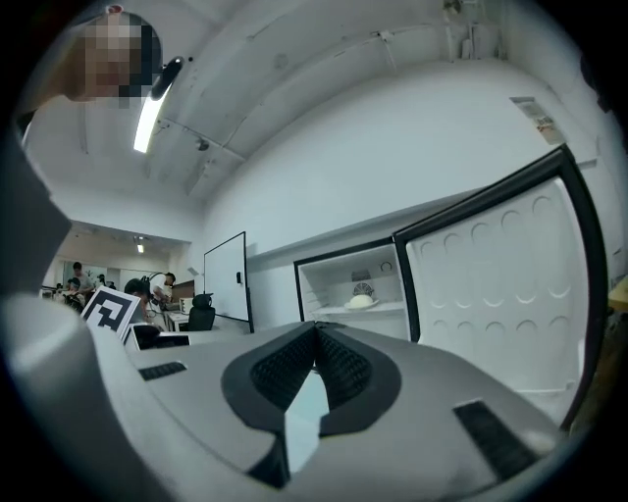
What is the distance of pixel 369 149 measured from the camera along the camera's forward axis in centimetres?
96.2

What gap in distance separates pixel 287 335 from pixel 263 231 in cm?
150.7

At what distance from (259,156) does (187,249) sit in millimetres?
2559

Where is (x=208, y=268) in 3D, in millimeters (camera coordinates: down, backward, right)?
(280, -1883, -1551)

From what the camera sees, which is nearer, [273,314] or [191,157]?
[273,314]

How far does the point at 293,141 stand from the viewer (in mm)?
1437

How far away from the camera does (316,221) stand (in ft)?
3.74

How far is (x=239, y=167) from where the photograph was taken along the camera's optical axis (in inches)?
81.99

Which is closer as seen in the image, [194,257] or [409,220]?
[409,220]

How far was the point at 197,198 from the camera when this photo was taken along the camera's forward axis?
8.927 feet

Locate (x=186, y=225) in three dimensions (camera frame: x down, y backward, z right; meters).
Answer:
(-0.500, -2.502, -2.662)

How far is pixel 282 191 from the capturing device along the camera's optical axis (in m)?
1.40

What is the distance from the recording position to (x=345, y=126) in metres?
1.10

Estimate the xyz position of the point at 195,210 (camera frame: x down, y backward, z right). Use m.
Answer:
(-0.852, -2.690, -2.618)

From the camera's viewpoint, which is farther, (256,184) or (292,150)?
(256,184)

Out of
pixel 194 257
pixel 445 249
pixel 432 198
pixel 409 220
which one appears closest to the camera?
pixel 445 249

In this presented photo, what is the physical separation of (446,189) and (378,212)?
454 mm

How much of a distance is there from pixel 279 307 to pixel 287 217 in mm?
889

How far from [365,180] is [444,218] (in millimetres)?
847

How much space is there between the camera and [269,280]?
5.048 feet

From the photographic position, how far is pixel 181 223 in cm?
240.9

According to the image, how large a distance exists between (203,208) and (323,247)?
3.20 metres

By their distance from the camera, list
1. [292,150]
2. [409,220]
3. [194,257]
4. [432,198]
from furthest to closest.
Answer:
[194,257], [292,150], [409,220], [432,198]
